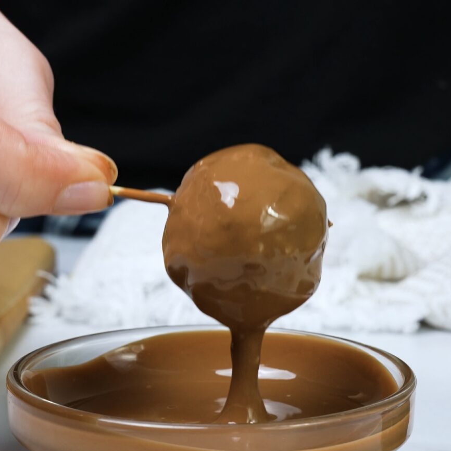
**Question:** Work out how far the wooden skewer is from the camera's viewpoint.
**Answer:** Around 11.6 inches.

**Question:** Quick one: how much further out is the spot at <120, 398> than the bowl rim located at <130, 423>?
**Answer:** Around 2.7 inches.

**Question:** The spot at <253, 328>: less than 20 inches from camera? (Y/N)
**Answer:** Y.

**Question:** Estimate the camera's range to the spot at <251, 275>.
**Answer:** Around 11.1 inches.

